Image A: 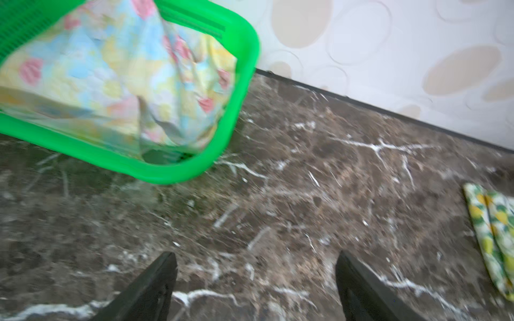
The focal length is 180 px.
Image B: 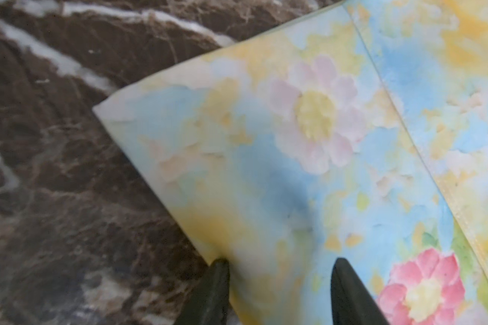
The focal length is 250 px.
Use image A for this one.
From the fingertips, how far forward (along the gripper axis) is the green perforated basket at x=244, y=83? 17.8cm
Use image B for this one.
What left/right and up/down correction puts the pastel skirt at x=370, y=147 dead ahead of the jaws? right: 4.5cm, up: 2.7cm
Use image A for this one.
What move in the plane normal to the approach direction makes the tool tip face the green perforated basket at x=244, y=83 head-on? left: 1.0cm, up: 6.8cm
